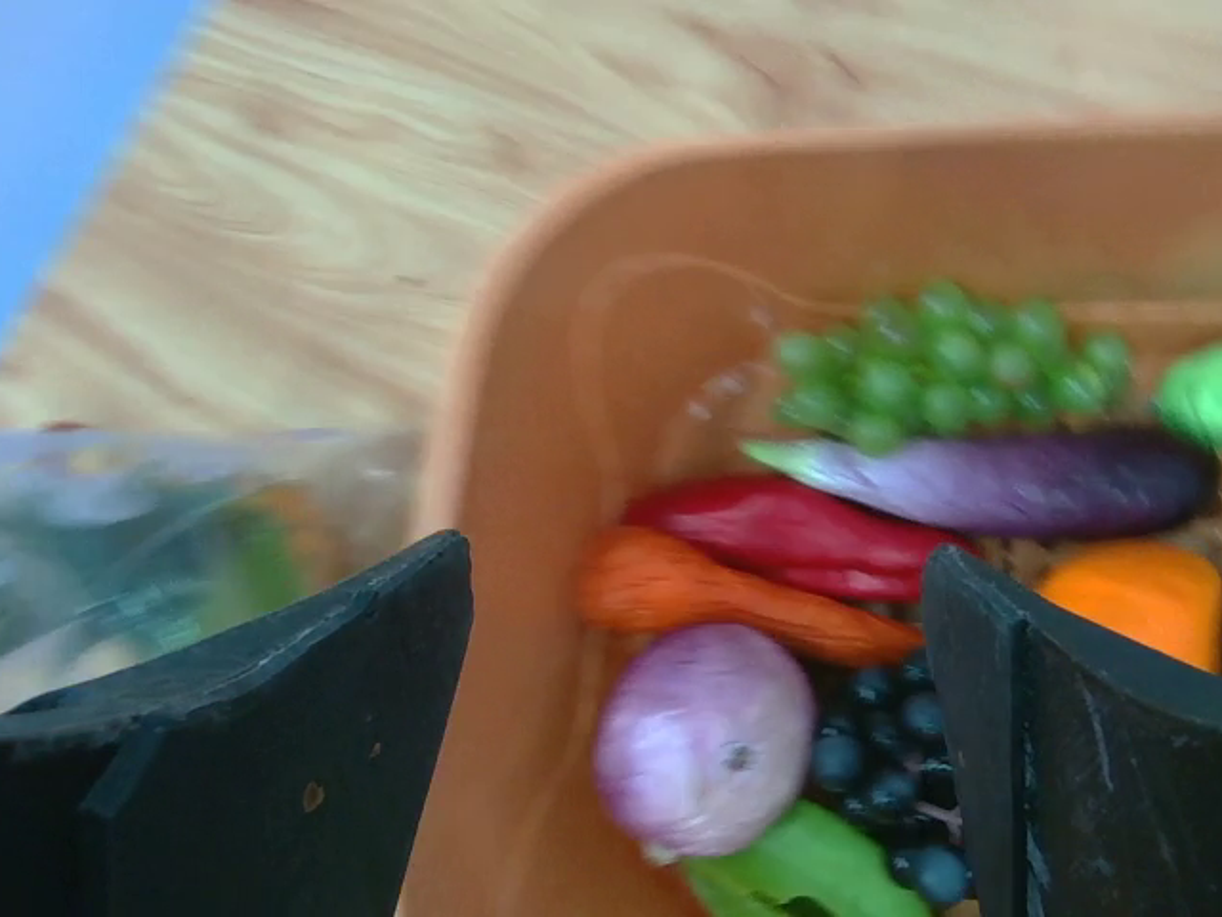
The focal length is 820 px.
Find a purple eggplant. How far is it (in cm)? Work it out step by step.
Position in the image: (1114, 482)
Opposite edges: (831, 493), (1216, 478)
Apparent size = sqrt((1216 - 831)^2 + (493 - 478)^2) = 385 px
Physical size ≈ 13.5 cm
Depth = focal length * physical size / apparent size = 820 * 13.5 / 385 = 28.8 cm
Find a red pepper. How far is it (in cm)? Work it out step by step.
Position in the image: (760, 520)
Opposite edges: (785, 569), (810, 489)
Apparent size = sqrt((810 - 785)^2 + (569 - 489)^2) = 84 px
Physical size ≈ 3.2 cm
Depth = focal length * physical size / apparent size = 820 * 3.2 / 84 = 31.2 cm
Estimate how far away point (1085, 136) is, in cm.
21.8
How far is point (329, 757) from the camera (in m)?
0.10
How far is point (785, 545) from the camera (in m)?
0.31
